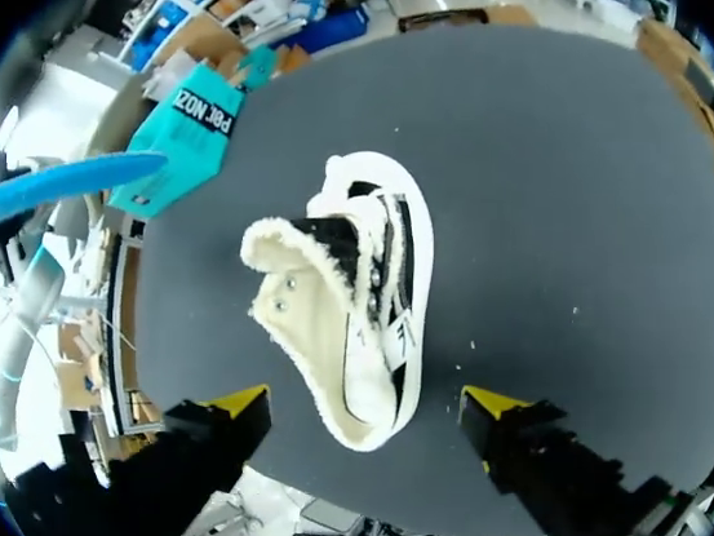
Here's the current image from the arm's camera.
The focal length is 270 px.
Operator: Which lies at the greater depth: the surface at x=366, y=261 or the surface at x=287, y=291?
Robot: The surface at x=287, y=291
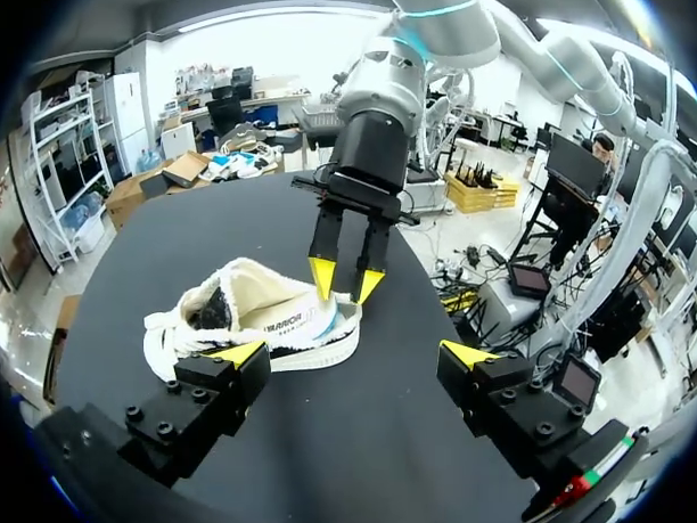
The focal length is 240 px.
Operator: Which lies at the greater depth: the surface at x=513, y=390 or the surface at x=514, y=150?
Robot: The surface at x=514, y=150
